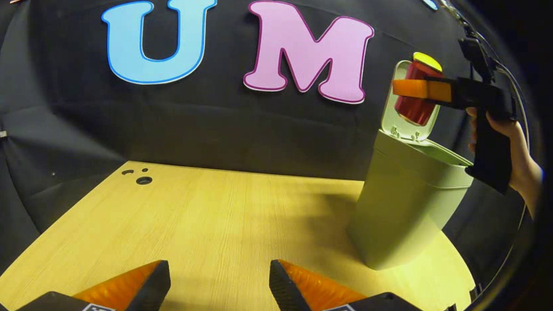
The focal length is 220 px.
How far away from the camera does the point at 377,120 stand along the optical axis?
0.64m

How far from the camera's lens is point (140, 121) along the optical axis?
0.55 meters

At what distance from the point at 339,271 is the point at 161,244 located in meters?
0.39

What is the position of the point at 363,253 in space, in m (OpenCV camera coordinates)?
(0.220, 0.244, 0.423)

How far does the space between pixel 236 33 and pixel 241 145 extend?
14.79 inches

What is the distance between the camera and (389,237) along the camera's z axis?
1.131 feet

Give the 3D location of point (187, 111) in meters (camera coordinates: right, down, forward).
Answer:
(-0.247, -0.147, 0.560)

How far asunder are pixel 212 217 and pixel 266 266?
20.0 centimetres

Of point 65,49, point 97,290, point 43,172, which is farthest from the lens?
point 43,172

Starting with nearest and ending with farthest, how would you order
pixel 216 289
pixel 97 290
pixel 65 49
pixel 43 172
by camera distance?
1. pixel 97 290
2. pixel 216 289
3. pixel 65 49
4. pixel 43 172

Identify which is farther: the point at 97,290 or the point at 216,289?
the point at 216,289

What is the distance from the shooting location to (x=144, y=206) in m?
0.46

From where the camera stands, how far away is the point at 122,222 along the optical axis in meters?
0.38

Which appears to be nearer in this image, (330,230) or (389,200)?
(389,200)

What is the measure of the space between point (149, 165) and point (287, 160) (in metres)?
0.48

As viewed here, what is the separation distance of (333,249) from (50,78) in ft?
3.41

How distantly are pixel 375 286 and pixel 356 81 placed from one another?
586 mm

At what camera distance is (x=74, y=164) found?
1.636ft

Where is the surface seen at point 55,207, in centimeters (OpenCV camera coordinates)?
(-75.3, 20.2, 42.3)

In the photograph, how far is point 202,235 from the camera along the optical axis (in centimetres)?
41.9

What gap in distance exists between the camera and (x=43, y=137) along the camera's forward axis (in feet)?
1.26

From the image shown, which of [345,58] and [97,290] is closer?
[97,290]

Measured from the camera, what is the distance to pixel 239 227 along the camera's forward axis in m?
0.47
